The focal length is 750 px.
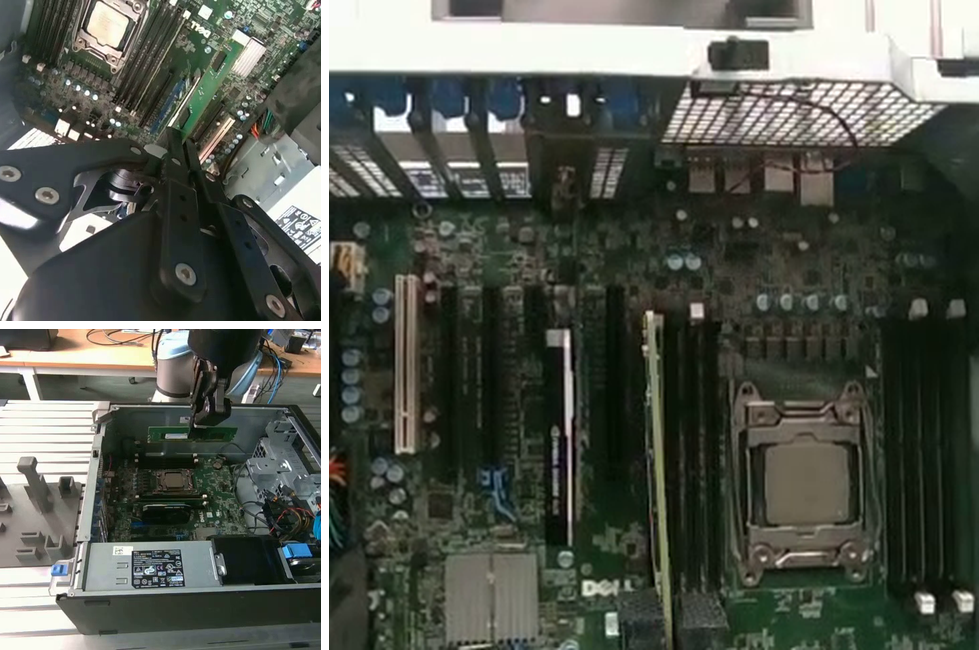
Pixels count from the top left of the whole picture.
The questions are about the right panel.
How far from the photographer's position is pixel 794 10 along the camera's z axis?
382mm

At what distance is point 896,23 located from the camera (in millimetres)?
432

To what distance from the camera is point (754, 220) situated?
38.1 cm

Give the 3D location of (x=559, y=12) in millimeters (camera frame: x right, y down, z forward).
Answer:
(-51, -167, 402)

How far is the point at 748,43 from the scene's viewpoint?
0.793 ft

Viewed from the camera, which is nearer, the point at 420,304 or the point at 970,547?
the point at 420,304

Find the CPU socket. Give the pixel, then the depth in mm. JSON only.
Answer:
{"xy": [797, 483], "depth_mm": 379}

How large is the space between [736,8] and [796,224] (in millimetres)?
118

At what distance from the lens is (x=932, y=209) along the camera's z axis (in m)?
0.41

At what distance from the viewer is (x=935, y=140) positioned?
34.1cm

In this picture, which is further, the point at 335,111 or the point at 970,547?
the point at 970,547

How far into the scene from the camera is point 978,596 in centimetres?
38.9

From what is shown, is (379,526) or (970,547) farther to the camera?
(970,547)

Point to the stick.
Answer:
[656,444]

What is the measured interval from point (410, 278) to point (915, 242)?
0.853 ft

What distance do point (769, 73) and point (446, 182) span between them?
16.4cm

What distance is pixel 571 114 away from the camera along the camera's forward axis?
274 millimetres

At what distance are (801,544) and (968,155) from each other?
7.84 inches

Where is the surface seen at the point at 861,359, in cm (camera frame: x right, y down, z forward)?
(10.7, 1.8, 39.5)
